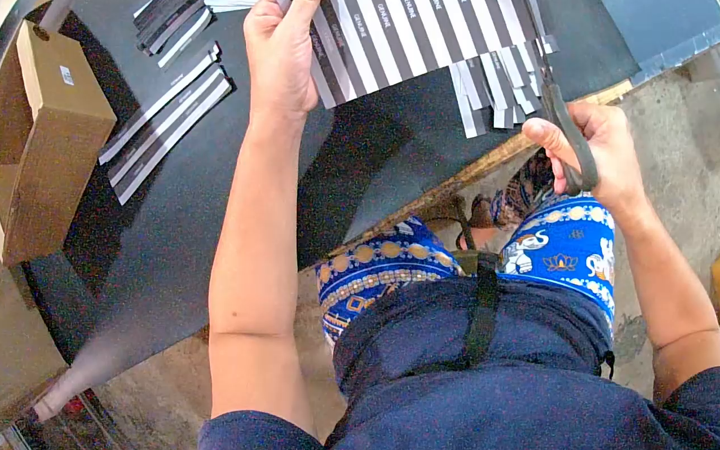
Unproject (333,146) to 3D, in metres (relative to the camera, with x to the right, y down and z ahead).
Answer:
(-0.026, -0.072, 0.319)

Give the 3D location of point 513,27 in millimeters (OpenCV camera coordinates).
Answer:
(104, -141, 199)

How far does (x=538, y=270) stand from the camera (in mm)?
395

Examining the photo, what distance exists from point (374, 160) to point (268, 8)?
0.543 ft

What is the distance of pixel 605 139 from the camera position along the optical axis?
8.03 inches

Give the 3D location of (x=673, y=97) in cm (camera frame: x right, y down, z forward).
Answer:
(124.4, -50.7, 89.4)

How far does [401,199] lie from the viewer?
318mm

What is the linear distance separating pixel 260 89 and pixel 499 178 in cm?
93.0

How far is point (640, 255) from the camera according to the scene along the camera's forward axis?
8.92 inches

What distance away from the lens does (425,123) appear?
308 millimetres

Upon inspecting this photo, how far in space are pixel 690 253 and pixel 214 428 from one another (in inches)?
68.07

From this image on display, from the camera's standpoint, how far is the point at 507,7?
19.3 cm

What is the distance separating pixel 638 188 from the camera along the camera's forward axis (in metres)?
0.201

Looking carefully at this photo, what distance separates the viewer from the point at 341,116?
1.032 feet

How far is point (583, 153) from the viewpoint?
198mm

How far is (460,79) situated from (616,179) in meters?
0.171
